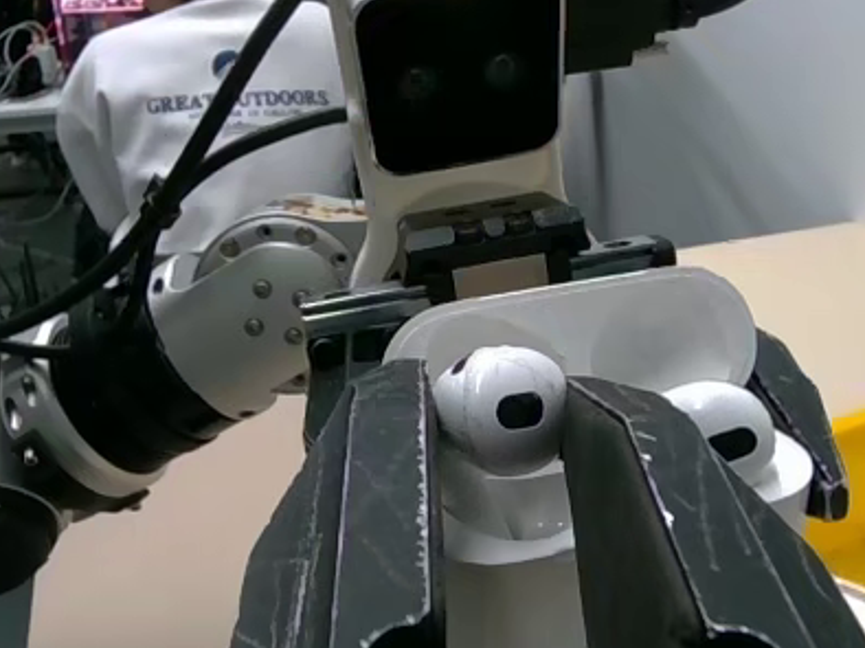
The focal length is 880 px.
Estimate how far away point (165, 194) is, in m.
0.232
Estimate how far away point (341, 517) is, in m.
0.067
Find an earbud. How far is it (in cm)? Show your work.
Position in the image: (501, 400)
Opposite edges: (500, 348), (500, 473)
Span in pixels = 473 − 348 = 125 px
Real span ≈ 1.4 cm
Depth = focal length × real span ÷ span in pixels = 880 × 1.4 ÷ 125 = 9.9 cm
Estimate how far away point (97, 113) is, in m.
1.247
